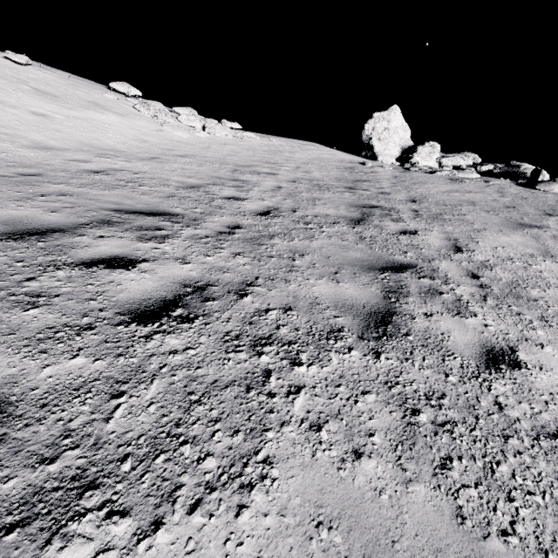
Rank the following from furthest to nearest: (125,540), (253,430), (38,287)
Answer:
(38,287)
(253,430)
(125,540)

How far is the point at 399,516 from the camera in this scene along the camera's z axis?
137 centimetres

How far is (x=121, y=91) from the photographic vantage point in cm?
1598

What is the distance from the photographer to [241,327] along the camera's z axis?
2508 mm

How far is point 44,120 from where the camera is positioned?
895cm

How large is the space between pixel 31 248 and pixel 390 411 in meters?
3.80

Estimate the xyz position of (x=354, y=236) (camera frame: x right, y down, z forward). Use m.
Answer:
(1.53, -0.86, 5.65)

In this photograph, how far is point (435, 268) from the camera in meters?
4.64

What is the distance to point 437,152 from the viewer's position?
15.9 metres

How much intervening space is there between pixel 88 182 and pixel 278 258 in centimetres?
452

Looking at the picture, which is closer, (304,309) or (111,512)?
(111,512)

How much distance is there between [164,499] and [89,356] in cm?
111

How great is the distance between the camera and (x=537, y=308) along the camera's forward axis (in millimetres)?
3867

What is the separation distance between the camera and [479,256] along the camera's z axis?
554 cm

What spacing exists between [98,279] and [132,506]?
214 cm

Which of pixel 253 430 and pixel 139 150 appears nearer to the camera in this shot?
pixel 253 430

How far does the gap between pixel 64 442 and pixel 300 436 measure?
1.24 metres

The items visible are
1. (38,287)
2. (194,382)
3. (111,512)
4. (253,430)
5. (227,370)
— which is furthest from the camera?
(38,287)

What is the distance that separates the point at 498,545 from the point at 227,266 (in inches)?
125

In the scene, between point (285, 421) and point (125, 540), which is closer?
point (125, 540)

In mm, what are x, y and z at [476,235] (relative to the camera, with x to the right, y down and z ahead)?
(4689, -1025, 6625)

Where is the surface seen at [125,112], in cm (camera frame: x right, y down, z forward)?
(-719, -785, 1312)

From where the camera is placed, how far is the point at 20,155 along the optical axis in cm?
650
